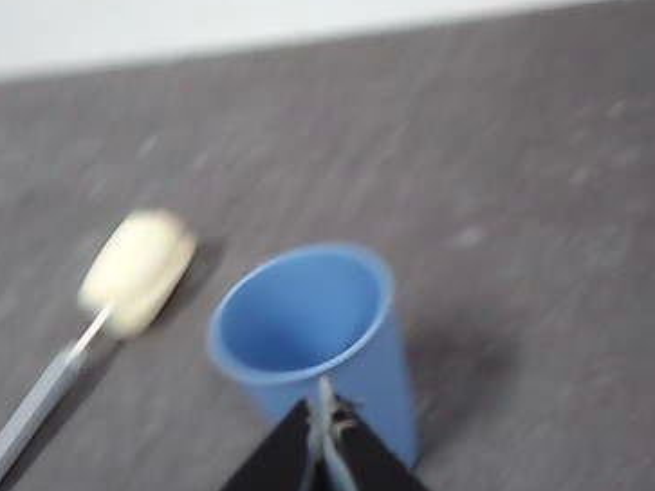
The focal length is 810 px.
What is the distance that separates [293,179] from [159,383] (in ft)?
0.684

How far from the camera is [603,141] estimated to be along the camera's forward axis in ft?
1.830

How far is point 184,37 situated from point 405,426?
635mm

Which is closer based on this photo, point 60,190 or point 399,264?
point 399,264

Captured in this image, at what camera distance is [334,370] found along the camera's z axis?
1.058 feet

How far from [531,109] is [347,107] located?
164mm

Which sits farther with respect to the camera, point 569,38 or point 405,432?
point 569,38

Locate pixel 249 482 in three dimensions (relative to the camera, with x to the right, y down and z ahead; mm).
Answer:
(-9, 29, 98)

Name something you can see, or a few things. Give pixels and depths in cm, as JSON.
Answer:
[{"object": "cup", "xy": [313, 329], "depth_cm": 40.2}, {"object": "brush", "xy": [58, 383], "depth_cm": 50.9}]

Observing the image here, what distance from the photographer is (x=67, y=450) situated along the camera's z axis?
48.1 cm

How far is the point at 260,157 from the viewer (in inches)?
26.69

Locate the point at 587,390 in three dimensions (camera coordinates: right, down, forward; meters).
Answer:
(0.130, 0.073, 0.406)

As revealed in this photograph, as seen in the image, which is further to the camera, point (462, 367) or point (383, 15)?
point (383, 15)

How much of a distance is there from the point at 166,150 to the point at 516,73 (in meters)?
0.313

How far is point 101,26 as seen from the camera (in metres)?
0.926

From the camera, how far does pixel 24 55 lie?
3.250 feet

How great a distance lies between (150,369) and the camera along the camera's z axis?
515 mm

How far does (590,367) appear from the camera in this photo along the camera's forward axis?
0.417m
